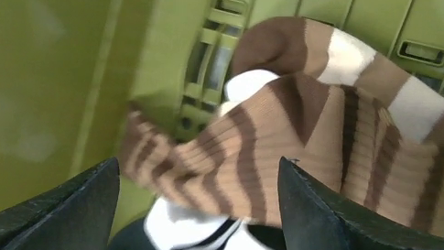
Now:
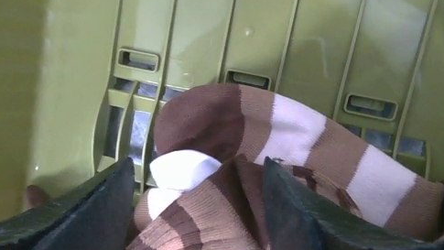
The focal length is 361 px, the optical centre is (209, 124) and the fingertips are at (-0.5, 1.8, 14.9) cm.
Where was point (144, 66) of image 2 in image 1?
[233, 11]
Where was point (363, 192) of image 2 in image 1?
[401, 114]
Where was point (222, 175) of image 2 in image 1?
[280, 83]
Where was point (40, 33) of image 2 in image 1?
out of view
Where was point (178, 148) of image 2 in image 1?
[251, 68]
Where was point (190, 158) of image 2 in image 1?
[260, 75]
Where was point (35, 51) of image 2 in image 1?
out of view
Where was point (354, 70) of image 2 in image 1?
[410, 21]
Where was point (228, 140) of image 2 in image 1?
[292, 67]
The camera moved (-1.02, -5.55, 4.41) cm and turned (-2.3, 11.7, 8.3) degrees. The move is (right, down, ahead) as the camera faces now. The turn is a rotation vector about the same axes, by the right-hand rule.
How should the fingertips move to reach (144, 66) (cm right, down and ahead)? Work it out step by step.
Match in image 1: (233, 11)
Lens distortion: small
Corrected for the turn = (233, 11) rotated by (2.3, -11.7, -8.3) degrees = (141, -4)
Disparity in y = -4 - 66 = -70 px
Pixels from centre = -4 - 124 = -128 px
Depth = (focal length * move down - pixels from centre * move ahead) / disparity = (361 * (-5.55) - (-128) * 4.41) / (-70) = (-2003.55 - (-564.48)) / (-70) = -1439.07 / (-70) = 20.6 cm
Right of the camera = (x - centre x) * depth / focal length = (144 - 209) * 20.6 / 361 = -3.7 cm
Down from the camera = (y - centre y) * depth / focal length = (66 - 124) * 20.6 / 361 = -3.3 cm
From the fingertips = (right, down, depth) - fingertips = (-3.7, -3.3, 20.6) - (-0.5, 1.8, 14.9) = (-3.2, -5.1, 5.7) cm
Between the fingers? no
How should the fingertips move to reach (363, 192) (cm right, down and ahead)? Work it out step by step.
Match in image 1: (401, 114)
Lens distortion: small
Corrected for the turn = (401, 114) rotated by (2.3, -11.7, -8.3) degrees = (311, 80)
Disparity in y = 80 - 192 = -112 px
Pixels from centre = 80 - 124 = -44 px
Depth = (focal length * move down - pixels from centre * move ahead) / disparity = (361 * (-5.55) - (-44) * 4.41) / (-112) = (-2003.55 - (-194.04)) / (-112) = -1809.51 / (-112) = 16.2 cm
Right of the camera = (x - centre x) * depth / focal length = (363 - 209) * 16.2 / 361 = 6.9 cm
Down from the camera = (y - centre y) * depth / focal length = (192 - 124) * 16.2 / 361 = 3.1 cm
From the fingertips = (right, down, depth) - fingertips = (6.9, 3.1, 16.2) - (-0.5, 1.8, 14.9) = (7.4, 1.3, 1.3) cm
Between the fingers? no
